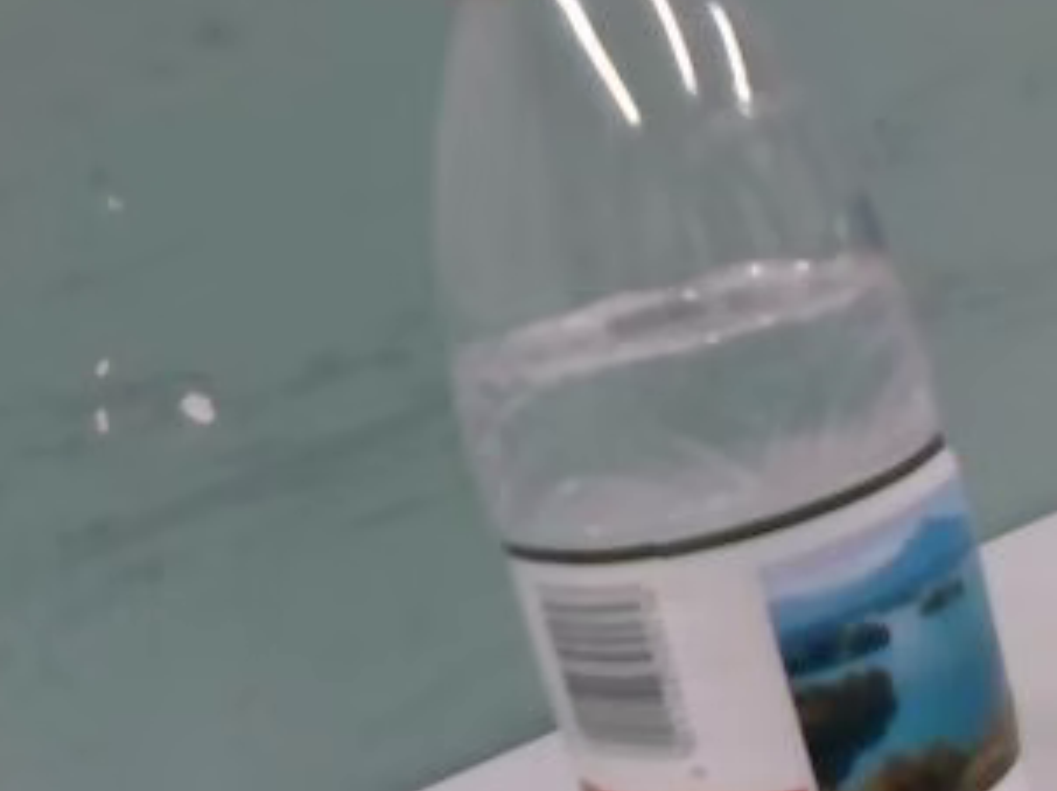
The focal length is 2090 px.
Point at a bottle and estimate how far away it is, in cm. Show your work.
Position in the image: (719, 477)
Edge pixels: (495, 517), (929, 383)
Size in the image = sqrt((929 - 495)^2 + (517 - 383)^2) = 454 px
Actual size ≈ 6.1 cm
Depth = focal length * actual size / size in the image = 2090 * 6.1 / 454 = 28.1 cm
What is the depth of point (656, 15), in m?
0.278
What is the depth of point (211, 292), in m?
0.561
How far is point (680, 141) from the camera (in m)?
0.275
